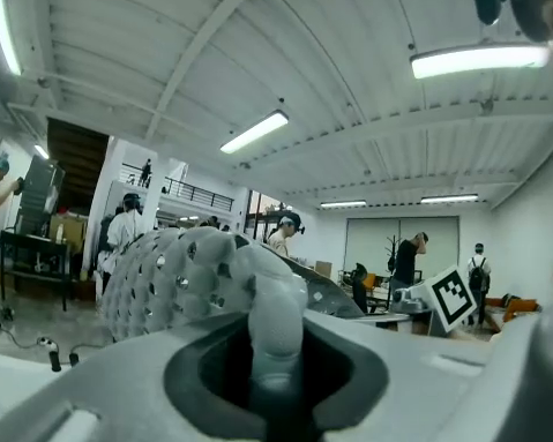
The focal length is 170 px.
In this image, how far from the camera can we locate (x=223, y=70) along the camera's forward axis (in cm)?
140.3

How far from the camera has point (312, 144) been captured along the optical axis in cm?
242.1

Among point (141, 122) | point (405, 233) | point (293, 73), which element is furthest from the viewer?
point (405, 233)

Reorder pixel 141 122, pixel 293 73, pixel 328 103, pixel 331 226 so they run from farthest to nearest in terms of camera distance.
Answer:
pixel 331 226 → pixel 141 122 → pixel 328 103 → pixel 293 73

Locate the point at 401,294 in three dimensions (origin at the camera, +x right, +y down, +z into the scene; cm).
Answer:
(18.6, 10.8, 21.7)

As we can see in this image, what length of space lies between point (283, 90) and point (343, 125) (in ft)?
2.963

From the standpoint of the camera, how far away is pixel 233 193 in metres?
5.242

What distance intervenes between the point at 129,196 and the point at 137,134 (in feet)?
5.269

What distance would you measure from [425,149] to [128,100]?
4027 millimetres

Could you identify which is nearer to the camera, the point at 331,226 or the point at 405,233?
the point at 405,233

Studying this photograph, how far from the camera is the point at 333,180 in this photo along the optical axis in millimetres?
3761

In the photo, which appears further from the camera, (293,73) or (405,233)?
(405,233)

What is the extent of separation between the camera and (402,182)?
122.55 inches

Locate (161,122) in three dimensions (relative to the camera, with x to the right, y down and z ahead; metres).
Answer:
(-1.781, -1.547, 2.202)

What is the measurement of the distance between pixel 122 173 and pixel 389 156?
7.222 m

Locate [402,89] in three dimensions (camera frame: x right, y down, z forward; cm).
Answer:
(127.5, -133.0, 130.0)

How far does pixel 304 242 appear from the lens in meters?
5.950

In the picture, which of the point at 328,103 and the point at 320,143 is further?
the point at 320,143

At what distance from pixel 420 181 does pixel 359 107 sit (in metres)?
2.276

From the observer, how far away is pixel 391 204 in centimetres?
460.7

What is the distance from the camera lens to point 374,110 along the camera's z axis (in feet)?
5.518

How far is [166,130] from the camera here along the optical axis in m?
2.412

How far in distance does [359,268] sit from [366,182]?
2583mm
